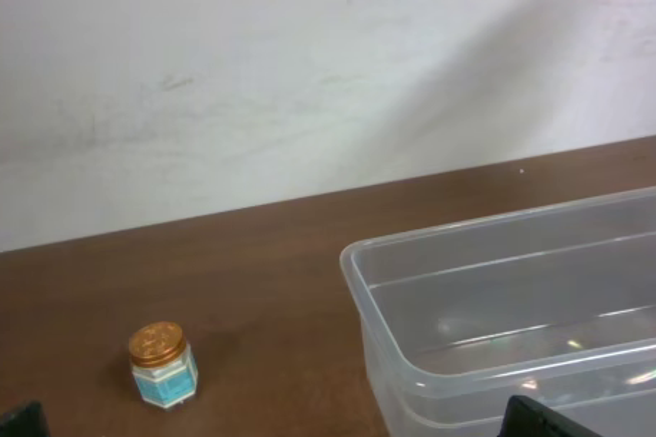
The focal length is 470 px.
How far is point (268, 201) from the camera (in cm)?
62.4
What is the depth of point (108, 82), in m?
0.531
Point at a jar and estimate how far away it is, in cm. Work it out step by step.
Position in the image: (165, 371)
Edge pixels: (150, 324), (174, 404)
Apparent size = √((174 - 150)² + (404 - 324)²) = 84 px
True size ≈ 5.8 cm
Distance = focal length × true size / apparent size = 470 × 5.8 / 84 = 32.5 cm
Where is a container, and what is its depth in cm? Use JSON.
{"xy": [559, 303], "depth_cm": 34.0}
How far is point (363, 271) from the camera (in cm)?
30.3
